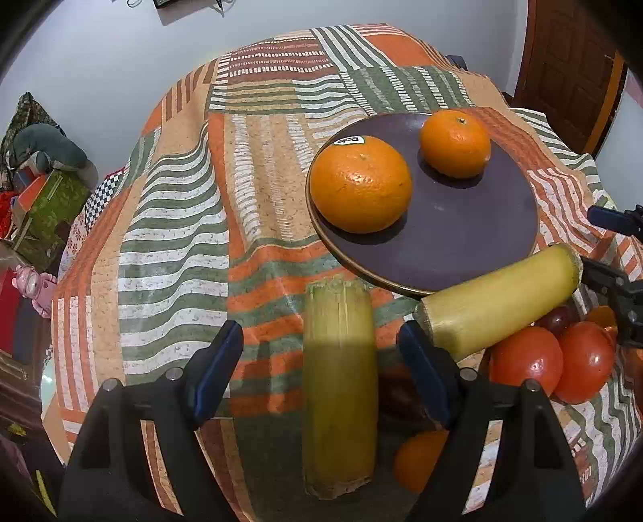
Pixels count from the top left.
deeper of point (383, 73) and the dark purple plate at (462, 237) ... Point (383, 73)
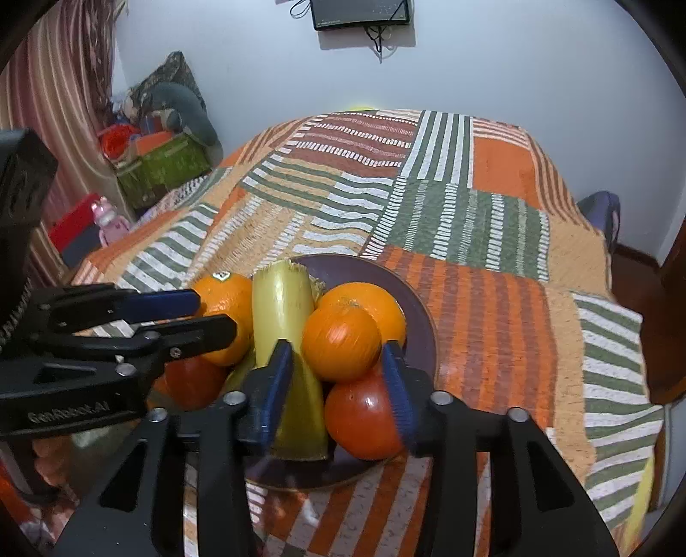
deeper of point (315, 450) and the dark round plate at (413, 309) ... The dark round plate at (413, 309)
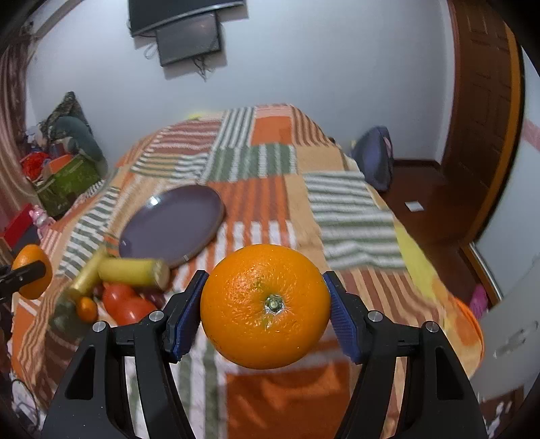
deeper of the round purple plate at (172, 225) and point (144, 255) ... The round purple plate at (172, 225)
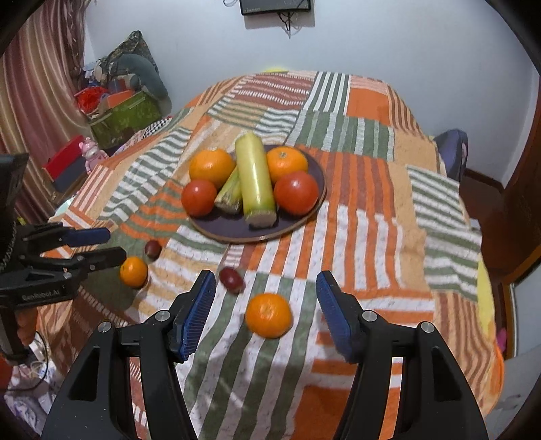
deeper of the plum at (232, 278) and the dark plate at (230, 230) ... The dark plate
